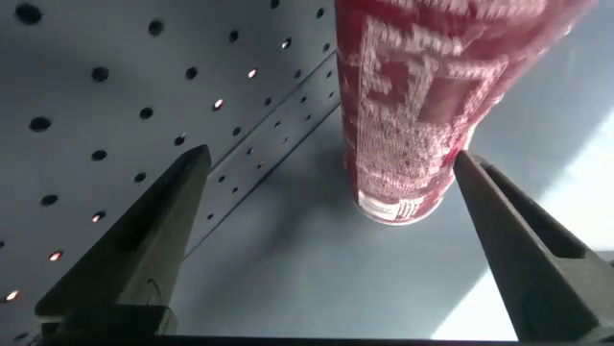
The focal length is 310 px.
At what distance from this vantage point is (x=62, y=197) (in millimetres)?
125

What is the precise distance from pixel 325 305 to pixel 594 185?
0.195 meters

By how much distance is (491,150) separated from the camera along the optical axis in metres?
0.227

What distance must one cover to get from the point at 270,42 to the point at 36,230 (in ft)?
0.427

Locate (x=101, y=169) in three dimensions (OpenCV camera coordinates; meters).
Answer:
(-0.086, -0.003, 0.130)

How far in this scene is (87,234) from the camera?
0.146m

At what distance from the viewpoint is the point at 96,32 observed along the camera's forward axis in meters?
0.098

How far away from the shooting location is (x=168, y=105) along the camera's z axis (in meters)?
0.135

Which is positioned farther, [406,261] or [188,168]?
[406,261]

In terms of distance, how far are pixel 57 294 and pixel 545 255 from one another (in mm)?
115

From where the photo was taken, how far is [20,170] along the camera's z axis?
10.7 cm

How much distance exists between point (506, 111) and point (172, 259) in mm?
250

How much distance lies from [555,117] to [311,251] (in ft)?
0.670

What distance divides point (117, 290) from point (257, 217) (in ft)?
0.529

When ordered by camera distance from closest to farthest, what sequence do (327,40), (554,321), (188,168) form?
(554,321) → (188,168) → (327,40)

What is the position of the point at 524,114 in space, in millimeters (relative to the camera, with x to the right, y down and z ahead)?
(162, -46, 234)

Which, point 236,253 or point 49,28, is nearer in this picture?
point 49,28

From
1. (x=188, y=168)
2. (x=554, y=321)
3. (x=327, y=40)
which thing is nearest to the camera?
(x=554, y=321)

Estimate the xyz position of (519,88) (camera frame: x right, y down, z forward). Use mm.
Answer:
(165, -68, 243)

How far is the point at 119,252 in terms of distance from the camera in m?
0.078

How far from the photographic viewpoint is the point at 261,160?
0.721ft

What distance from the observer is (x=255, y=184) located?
9.18 inches

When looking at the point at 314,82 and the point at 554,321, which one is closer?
the point at 554,321
